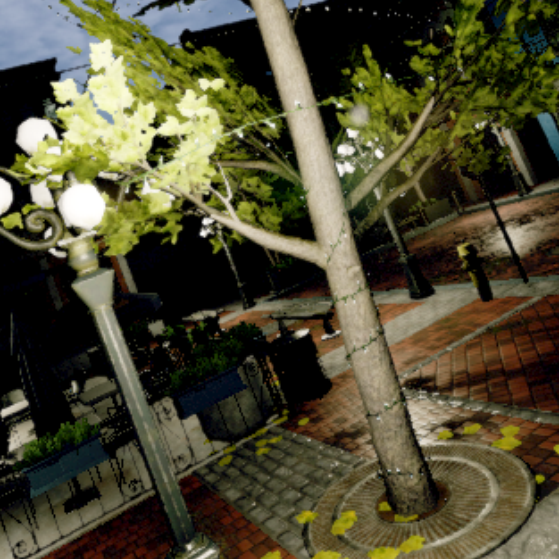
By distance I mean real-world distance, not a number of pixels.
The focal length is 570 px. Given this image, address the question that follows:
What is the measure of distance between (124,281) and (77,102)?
21.6 m

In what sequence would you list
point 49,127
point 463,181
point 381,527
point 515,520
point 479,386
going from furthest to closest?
point 463,181, point 479,386, point 381,527, point 515,520, point 49,127

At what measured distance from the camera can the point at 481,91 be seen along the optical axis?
15.4ft

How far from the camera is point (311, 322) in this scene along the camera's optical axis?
13.9 metres

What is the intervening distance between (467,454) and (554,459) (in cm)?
70

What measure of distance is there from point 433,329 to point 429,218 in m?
15.2

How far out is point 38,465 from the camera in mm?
6318

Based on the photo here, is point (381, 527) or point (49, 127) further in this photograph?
point (381, 527)

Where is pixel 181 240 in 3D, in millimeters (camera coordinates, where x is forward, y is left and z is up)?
(27060, 4799, 1974)

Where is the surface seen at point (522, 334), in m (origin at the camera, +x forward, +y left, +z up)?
(8.05, -3.04, -0.62)

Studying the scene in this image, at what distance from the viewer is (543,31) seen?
836 inches

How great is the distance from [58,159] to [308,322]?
37.1 ft

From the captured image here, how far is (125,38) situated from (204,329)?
6.61 m

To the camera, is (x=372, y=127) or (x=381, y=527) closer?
(x=381, y=527)

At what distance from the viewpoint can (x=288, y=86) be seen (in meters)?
4.29

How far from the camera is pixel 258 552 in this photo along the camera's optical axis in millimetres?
5247

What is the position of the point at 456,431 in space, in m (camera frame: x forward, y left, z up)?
(6.12, -1.65, -1.40)

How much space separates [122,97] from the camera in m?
2.94

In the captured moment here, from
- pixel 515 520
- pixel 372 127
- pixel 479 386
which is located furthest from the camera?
pixel 479 386

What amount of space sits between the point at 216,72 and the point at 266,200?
15681 millimetres

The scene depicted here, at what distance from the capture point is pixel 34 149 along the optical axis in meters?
3.37

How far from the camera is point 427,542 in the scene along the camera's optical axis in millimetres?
4570

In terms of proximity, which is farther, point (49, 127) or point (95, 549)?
point (95, 549)
